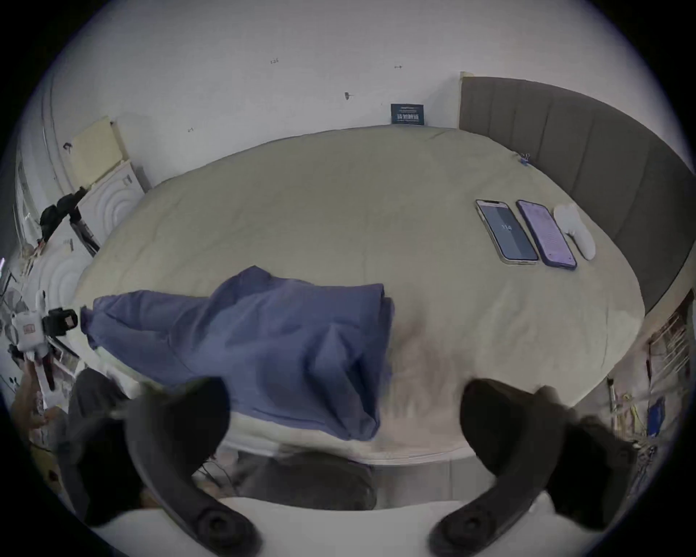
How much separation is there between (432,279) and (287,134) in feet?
3.686

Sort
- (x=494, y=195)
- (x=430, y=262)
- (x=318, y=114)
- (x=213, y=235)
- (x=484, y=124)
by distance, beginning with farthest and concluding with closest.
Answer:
(x=318, y=114)
(x=484, y=124)
(x=213, y=235)
(x=494, y=195)
(x=430, y=262)

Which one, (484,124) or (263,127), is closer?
(484,124)

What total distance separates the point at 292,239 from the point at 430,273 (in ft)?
0.808

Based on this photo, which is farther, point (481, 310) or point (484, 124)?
point (484, 124)

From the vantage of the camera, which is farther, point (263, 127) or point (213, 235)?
point (263, 127)

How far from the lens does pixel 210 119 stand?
0.780 m

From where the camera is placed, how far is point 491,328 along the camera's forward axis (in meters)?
0.198

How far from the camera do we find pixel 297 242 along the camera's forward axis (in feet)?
1.173

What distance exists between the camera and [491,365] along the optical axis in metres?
0.172

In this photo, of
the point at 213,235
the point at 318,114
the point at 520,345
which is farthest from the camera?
the point at 318,114

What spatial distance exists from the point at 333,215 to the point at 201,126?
1221mm

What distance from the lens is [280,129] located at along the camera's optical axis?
894 mm

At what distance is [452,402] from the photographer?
0.160 m

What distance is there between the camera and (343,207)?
414 millimetres

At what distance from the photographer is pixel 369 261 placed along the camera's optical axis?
0.296 meters

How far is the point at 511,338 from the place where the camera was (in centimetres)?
18.3

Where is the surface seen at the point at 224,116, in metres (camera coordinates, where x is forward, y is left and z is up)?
(0.786, 0.699, 0.922)

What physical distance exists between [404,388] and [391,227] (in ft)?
0.837

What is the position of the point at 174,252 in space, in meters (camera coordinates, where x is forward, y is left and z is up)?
(0.441, 0.486, 0.074)

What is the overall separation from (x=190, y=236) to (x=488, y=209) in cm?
75.4

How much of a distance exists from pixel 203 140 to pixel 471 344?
152.9 cm

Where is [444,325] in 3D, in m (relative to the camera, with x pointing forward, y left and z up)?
(0.214, -0.110, -0.052)
